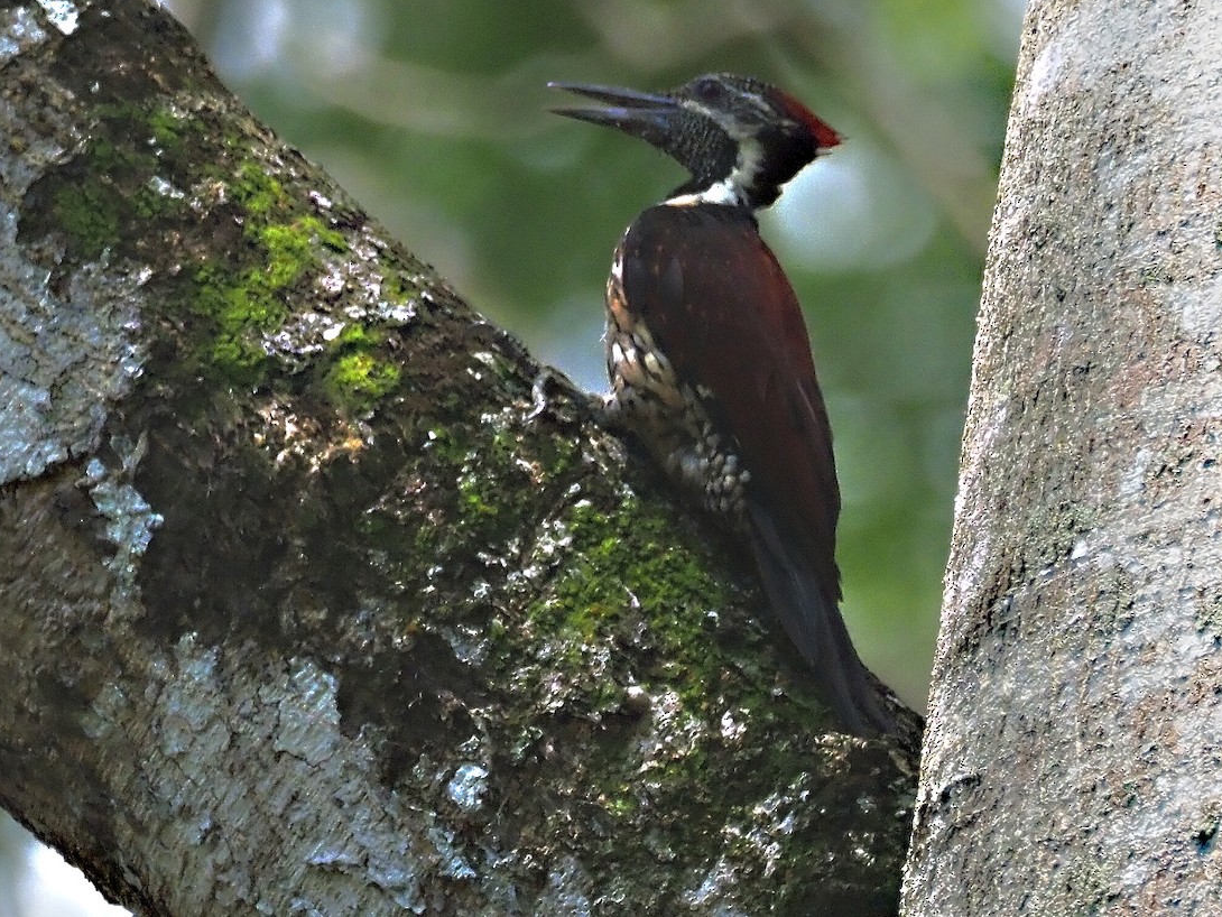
Estimate how far from the lens the woodpecker is.

755 millimeters

